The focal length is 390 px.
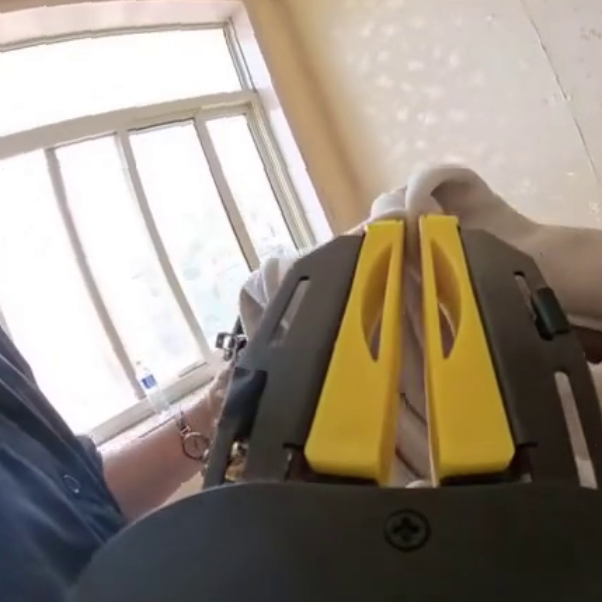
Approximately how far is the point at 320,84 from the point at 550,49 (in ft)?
4.621

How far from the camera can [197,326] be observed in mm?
1982

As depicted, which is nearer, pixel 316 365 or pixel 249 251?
pixel 316 365

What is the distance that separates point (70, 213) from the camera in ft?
5.645

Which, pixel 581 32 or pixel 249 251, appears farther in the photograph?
pixel 249 251

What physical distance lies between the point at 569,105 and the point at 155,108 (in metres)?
2.021

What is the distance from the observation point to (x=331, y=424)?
0.071 m

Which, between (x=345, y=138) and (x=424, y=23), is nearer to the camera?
(x=424, y=23)

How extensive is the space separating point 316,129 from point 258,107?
38.4cm

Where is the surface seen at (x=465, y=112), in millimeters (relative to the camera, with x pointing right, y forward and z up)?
(737, 1546, 864)

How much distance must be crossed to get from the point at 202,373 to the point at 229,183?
3.389 feet

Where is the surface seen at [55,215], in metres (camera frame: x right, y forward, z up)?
(-1.181, 1.686, 0.338)

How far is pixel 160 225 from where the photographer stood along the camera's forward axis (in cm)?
194.8

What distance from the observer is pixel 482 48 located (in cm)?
133.0

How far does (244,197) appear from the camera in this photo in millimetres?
2212

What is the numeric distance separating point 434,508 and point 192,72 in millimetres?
2483

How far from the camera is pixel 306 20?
201.6cm

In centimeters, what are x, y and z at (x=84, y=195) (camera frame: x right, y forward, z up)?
(-107.2, 175.8, 45.0)

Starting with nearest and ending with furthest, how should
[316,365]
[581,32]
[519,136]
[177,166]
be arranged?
1. [316,365]
2. [581,32]
3. [519,136]
4. [177,166]

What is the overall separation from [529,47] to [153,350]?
2185 mm

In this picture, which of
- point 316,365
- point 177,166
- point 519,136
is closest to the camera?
point 316,365

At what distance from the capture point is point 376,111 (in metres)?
1.930

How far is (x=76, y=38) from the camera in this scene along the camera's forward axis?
1.648 meters
